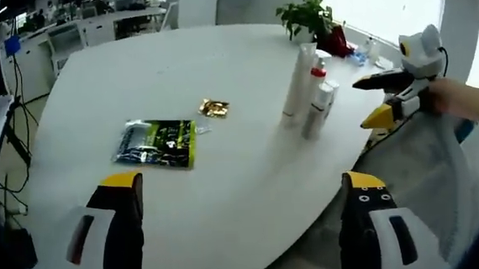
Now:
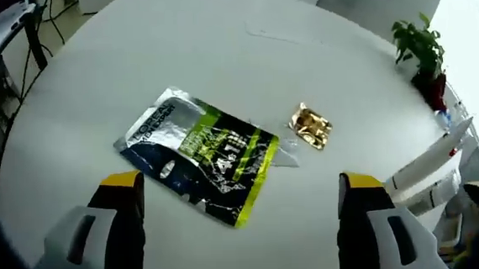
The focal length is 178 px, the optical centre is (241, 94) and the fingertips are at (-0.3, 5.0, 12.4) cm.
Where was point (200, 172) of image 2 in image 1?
[160, 151]
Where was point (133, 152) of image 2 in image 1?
[122, 158]
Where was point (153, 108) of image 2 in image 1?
[123, 134]
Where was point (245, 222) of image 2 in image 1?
[194, 161]
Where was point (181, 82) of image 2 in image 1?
[130, 114]
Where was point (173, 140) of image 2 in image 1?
[140, 143]
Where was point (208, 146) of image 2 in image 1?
[159, 139]
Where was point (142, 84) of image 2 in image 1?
[107, 125]
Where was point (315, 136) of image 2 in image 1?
[218, 112]
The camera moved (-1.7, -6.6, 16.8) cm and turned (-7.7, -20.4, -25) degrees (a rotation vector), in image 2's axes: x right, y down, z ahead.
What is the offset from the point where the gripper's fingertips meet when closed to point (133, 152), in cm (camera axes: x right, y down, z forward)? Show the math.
Same point in image 1: (122, 158)
Lens distortion: too large to triangulate
Depth by eye ≈ 15.9 cm
Right of the camera ≈ -11.7 cm
Down from the camera ≈ 6.2 cm
Offset = (right, down, depth) − fingertips = (-11.7, 6.2, 15.9) − (-0.3, 5.0, 12.4) = (-11.4, 1.2, 3.5) cm
Would closing now pinch that exact spot? no
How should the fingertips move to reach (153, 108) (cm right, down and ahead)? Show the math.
Same point in image 1: (123, 134)
Lens distortion: too large to triangulate
Depth by eye ≈ 20.6 cm
Right of the camera ≈ -11.2 cm
Down from the camera ≈ 1.7 cm
Offset = (right, down, depth) − fingertips = (-11.2, 1.7, 20.6) − (-0.3, 5.0, 12.4) = (-10.9, -3.3, 8.2) cm
Would closing now pinch that exact spot? no
